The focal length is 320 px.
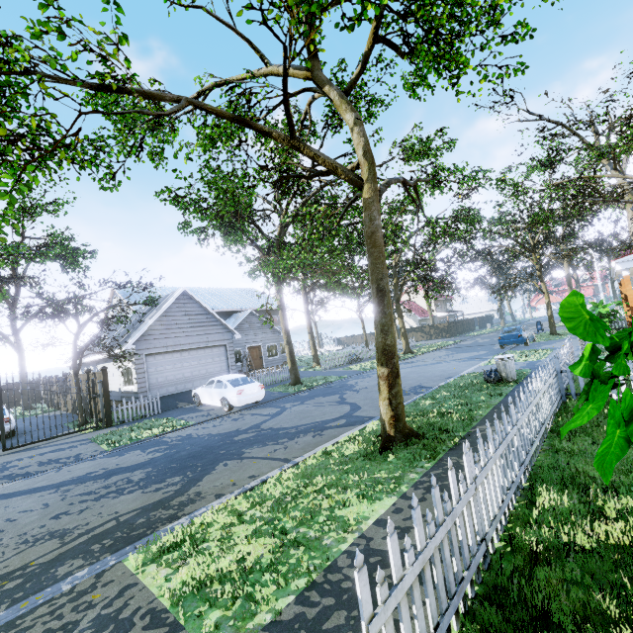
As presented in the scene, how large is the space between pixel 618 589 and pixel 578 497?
134 centimetres

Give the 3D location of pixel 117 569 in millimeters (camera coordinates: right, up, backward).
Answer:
(-2676, -3393, -4250)

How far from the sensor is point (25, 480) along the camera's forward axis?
8.74 m

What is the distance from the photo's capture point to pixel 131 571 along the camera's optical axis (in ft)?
13.6

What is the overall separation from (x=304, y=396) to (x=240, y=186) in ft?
31.7

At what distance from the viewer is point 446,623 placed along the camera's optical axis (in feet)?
8.11

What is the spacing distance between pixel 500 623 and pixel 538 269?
99.8 ft

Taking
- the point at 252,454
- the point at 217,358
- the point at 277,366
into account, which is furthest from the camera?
the point at 277,366

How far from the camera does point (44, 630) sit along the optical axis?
11.0 feet

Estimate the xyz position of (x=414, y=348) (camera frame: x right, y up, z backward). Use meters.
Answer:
(10.40, -3.40, -33.44)

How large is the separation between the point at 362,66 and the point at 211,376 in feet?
57.1

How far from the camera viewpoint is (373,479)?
5.55 m

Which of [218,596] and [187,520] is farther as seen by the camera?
[187,520]

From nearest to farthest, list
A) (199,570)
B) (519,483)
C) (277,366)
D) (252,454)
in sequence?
(199,570), (519,483), (252,454), (277,366)

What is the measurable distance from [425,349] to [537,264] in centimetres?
1158

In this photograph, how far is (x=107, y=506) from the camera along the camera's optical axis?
20.4ft

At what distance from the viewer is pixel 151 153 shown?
49.3 ft

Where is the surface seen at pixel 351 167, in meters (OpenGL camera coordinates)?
(0.91, 3.86, -8.21)

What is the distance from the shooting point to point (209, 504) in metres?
5.74

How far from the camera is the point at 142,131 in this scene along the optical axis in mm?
8156

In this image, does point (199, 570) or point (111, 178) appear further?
point (111, 178)

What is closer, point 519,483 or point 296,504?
point 519,483

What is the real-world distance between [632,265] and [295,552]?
11823 mm
